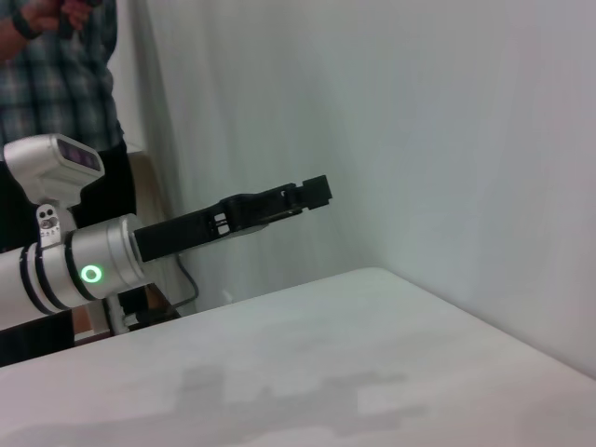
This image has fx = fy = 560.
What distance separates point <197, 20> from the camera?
121.1cm
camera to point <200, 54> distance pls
123.8cm
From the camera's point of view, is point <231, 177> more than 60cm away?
yes
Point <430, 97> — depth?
65.5cm
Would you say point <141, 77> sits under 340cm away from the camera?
yes
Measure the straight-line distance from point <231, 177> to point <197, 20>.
33.8cm
